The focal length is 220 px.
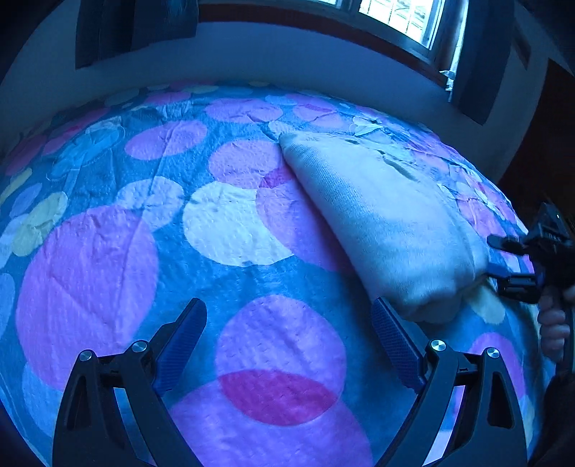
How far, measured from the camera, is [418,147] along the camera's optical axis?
47.6 centimetres

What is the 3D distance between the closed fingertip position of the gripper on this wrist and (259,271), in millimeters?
34

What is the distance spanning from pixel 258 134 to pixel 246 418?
1.116ft

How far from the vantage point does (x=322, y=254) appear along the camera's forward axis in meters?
0.176

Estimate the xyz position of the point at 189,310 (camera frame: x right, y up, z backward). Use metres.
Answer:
(-0.048, -0.034, -0.097)

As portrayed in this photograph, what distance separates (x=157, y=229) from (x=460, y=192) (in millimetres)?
518

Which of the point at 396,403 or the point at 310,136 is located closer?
the point at 396,403

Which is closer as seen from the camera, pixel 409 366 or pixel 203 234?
pixel 409 366

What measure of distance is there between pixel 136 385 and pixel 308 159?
232 millimetres

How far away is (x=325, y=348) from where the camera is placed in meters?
0.123

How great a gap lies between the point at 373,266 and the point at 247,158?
20.4 centimetres

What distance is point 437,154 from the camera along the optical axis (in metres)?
0.498

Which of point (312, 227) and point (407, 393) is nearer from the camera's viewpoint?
point (407, 393)

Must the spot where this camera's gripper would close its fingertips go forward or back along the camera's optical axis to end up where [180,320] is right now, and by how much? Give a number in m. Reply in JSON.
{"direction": "back", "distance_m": 0.043}

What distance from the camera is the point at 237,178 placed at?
0.229m

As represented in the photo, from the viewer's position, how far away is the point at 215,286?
0.141m

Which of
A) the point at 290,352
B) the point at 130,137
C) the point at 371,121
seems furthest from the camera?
the point at 371,121

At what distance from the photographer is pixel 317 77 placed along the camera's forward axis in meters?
0.583

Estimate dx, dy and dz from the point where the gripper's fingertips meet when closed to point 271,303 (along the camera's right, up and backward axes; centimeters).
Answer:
(-1.0, -0.6, -0.9)

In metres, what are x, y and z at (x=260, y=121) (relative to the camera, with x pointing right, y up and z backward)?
(-0.048, 0.207, -0.343)

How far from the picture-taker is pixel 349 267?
0.171 metres

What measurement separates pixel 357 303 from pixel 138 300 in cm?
15.2

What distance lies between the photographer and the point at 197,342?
112mm

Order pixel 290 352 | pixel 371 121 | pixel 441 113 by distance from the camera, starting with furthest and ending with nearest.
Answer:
pixel 441 113, pixel 371 121, pixel 290 352

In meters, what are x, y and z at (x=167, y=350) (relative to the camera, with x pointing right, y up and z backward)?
(-0.046, -0.042, -0.068)

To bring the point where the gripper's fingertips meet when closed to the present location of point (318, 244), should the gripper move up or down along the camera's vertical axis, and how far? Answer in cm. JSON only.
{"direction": "up", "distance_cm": 3.2}

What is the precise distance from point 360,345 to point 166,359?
114mm
